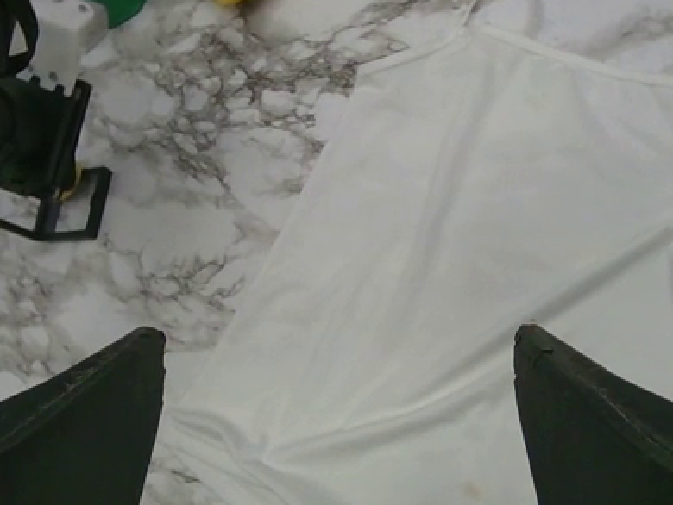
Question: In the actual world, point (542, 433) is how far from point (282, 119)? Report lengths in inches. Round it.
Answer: 18 inches

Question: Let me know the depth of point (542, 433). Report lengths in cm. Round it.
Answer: 12 centimeters

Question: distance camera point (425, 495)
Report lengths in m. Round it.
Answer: 0.40 meters

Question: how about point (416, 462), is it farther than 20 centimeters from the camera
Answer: Yep

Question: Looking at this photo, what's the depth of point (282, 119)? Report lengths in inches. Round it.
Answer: 22 inches

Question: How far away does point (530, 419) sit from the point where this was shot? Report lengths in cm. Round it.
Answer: 13 centimeters

